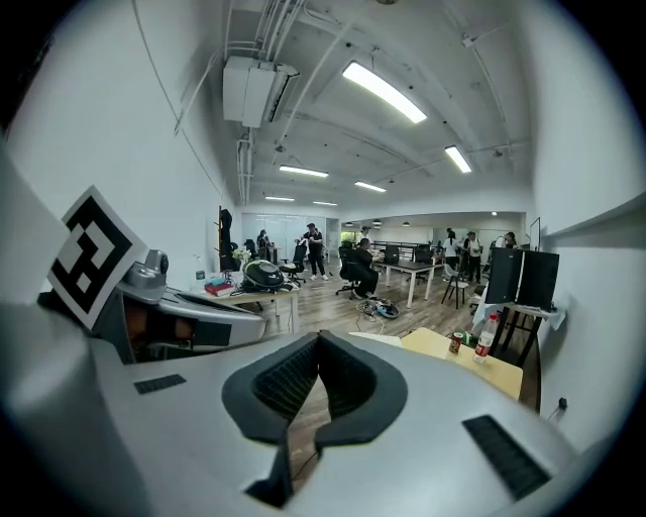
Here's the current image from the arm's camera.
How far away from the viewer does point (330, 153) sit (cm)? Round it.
385 cm
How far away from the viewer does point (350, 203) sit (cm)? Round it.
666 cm
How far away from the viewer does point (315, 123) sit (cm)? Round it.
239 cm
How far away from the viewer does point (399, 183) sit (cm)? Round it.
509 cm
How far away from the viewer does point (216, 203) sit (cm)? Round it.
252 cm
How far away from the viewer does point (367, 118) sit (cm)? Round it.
221 cm
